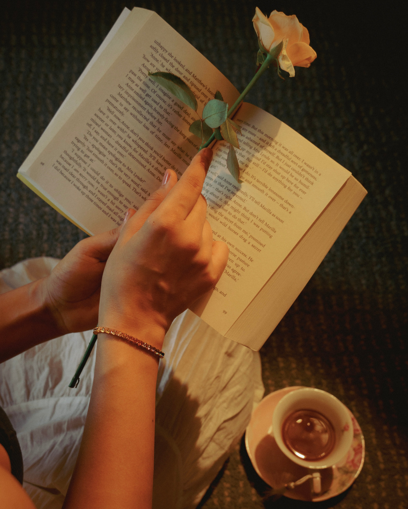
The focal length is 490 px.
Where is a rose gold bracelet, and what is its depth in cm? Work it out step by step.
Pixel: (130, 339)
Edge pixels: (95, 327), (163, 353)
Size in pixels = √((163 − 95)² + (353 − 327)²) = 73 px
Actual size ≈ 5.7 cm
Distance from the camera = focal length × actual size ÷ size in pixels = 490 × 5.7 ÷ 73 = 38.3 cm
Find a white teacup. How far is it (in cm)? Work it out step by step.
Pixel: (323, 408)
Edge pixels: (283, 397), (347, 450)
Size in pixels = √((347 − 283)² + (450 − 397)²) = 83 px
Actual size ≈ 9.2 cm
Distance from the camera = focal length × actual size ÷ size in pixels = 490 × 9.2 ÷ 83 = 54.3 cm
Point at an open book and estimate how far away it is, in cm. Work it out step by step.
Pixel: (157, 137)
Edge pixels: (76, 84), (318, 264)
Size in pixels = √((318 − 76)² + (264 − 84)²) = 302 px
Actual size ≈ 26.8 cm
Distance from the camera = focal length × actual size ÷ size in pixels = 490 × 26.8 ÷ 302 = 43.5 cm
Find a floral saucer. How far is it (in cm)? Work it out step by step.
Pixel: (289, 469)
Edge pixels: (246, 431), (351, 483)
Size in pixels = √((351 − 246)² + (483 − 431)²) = 117 px
Actual size ≈ 14.0 cm
Distance from the camera = focal length × actual size ÷ size in pixels = 490 × 14.0 ÷ 117 = 58.6 cm
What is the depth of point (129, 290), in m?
0.381
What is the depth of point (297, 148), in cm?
43.5
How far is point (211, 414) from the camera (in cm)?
52.5
